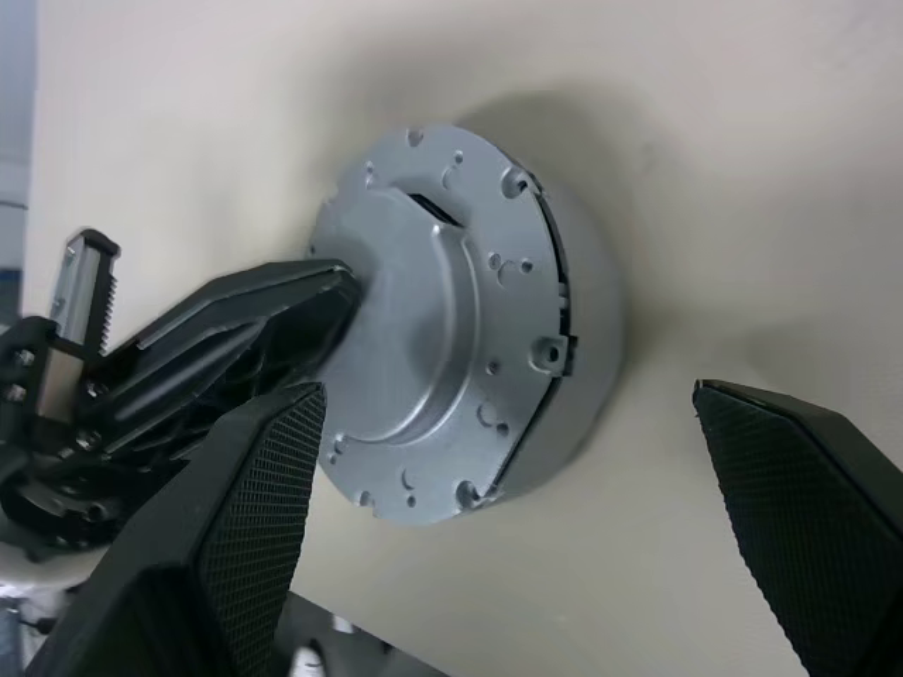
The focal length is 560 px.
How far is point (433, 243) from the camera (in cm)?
11.9
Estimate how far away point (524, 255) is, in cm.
11.1
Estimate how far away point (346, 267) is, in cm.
12.5
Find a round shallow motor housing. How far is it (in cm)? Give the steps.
Position in the image: (471, 373)
Edge pixels: (459, 129), (477, 506)
Size in the image = √((477 - 459)² + (506 - 129)²) = 377 px
Real size ≈ 8.3 cm
Distance = focal length × real size / size in the image = 560 × 8.3 / 377 = 12.3 cm
